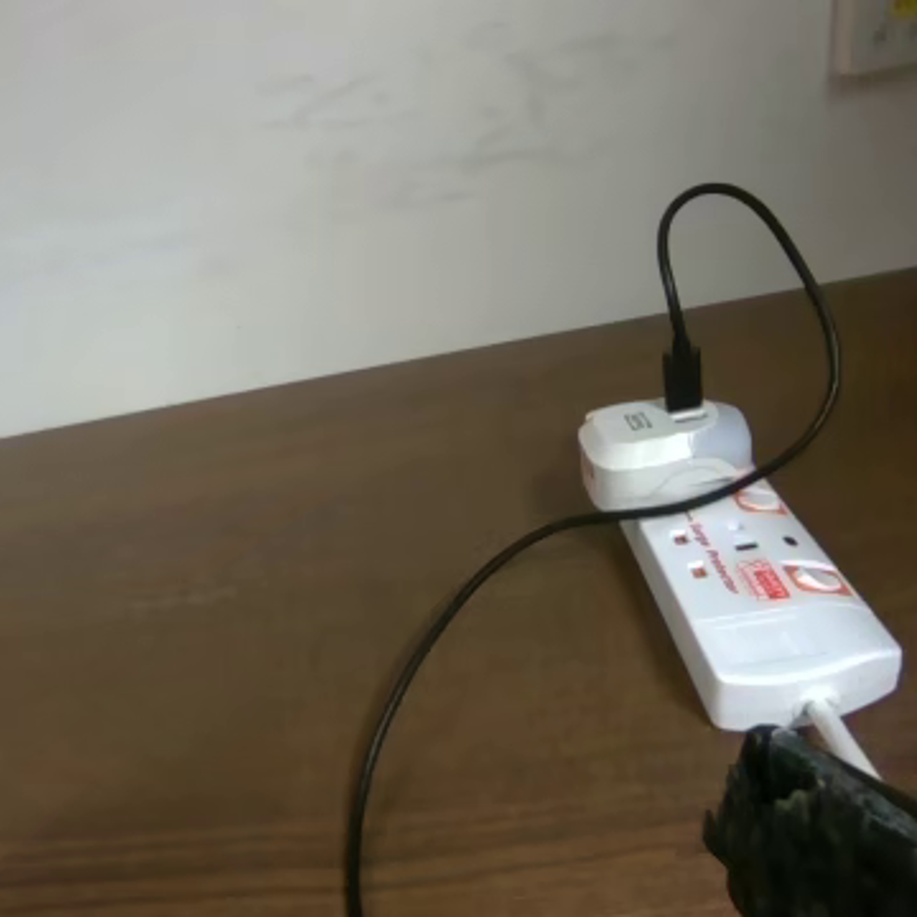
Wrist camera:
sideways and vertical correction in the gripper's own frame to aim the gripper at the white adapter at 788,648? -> 6.0 in to the right, 4.2 in down.
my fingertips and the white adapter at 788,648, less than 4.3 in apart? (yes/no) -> No.
